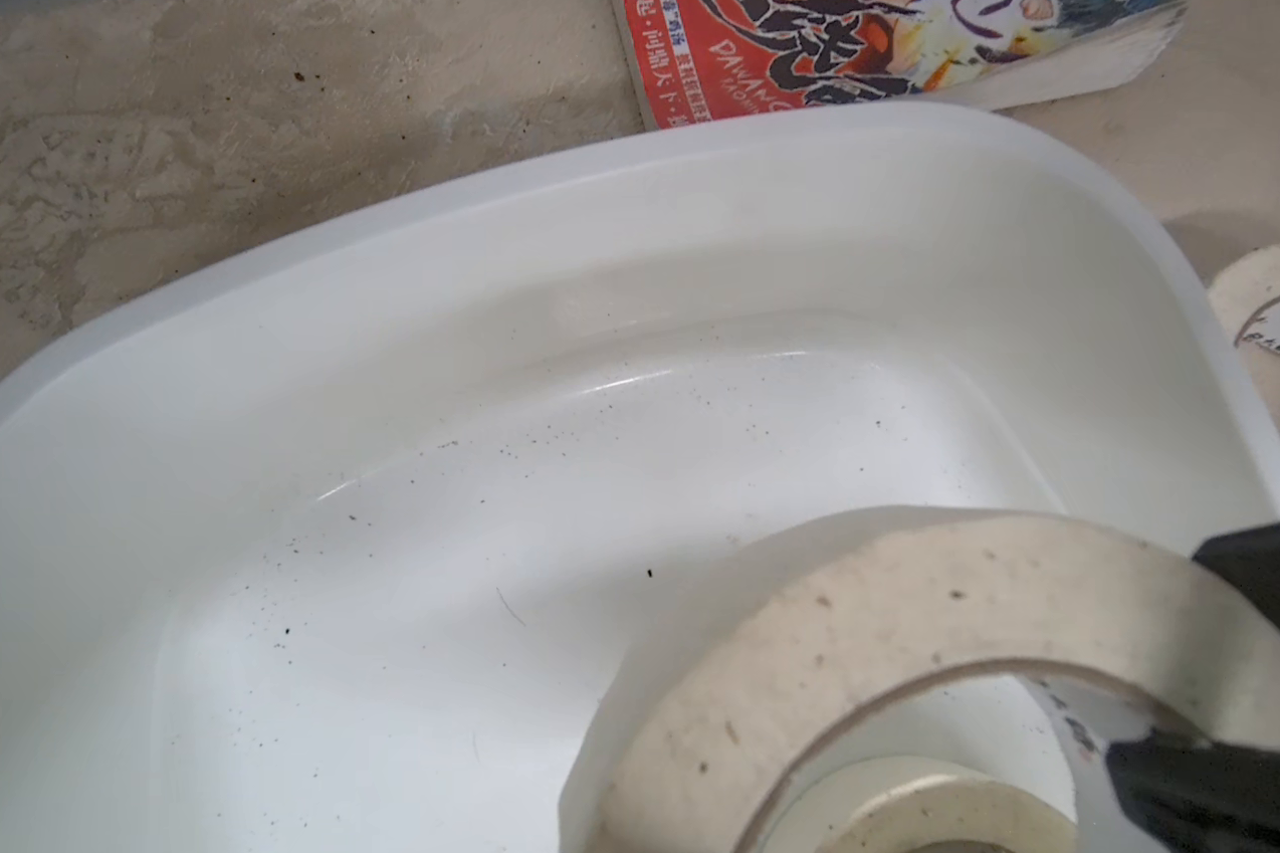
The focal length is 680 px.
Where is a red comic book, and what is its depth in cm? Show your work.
Position in the image: (861, 28)
Edge pixels: (622, 31), (1176, 31)
Apparent size = 1176 - 622 = 554 px
True size: about 20.7 cm
Distance from the camera = focal length * true size / apparent size = 680 * 20.7 / 554 = 25.4 cm
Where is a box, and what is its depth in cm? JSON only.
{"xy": [339, 247], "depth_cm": 15.7}
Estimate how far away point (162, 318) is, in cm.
15.6
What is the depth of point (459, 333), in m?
0.20
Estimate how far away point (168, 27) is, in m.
0.26
